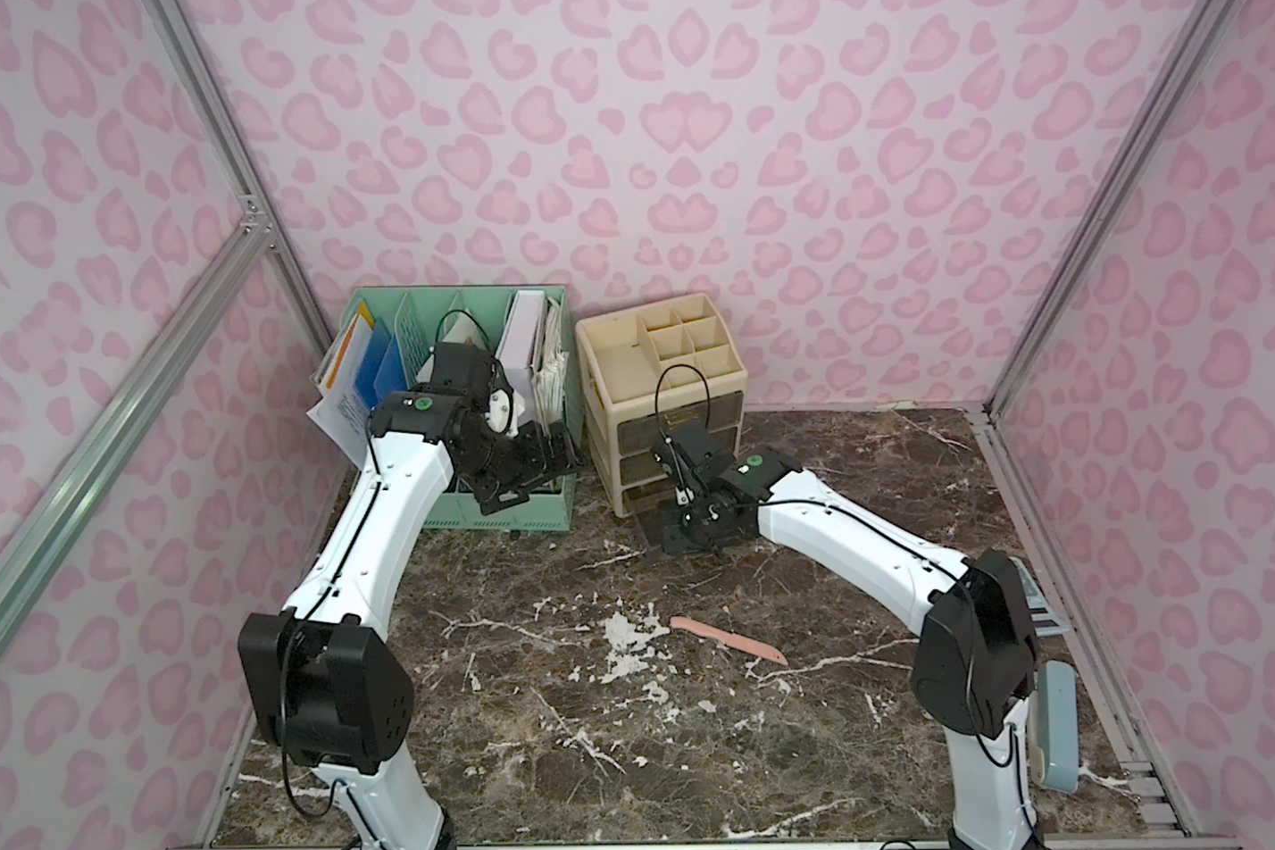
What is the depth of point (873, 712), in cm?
87.7
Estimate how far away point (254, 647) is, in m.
0.458
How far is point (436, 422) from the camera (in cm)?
58.7
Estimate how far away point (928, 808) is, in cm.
80.7
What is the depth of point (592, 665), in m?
0.926
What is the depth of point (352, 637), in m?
0.456
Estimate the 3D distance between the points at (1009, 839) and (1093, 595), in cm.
55.8
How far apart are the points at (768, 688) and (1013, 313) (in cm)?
75.2
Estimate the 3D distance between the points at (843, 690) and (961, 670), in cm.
43.3
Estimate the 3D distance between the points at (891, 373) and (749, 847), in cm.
82.5
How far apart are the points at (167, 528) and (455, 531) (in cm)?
38.3
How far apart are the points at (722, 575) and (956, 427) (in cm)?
54.5
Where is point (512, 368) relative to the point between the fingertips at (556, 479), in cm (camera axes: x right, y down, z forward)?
-7.6, -15.5, 10.0
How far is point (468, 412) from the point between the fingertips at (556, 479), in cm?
24.4
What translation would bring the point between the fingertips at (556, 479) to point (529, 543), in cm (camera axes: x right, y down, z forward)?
-7.1, 10.6, 21.0
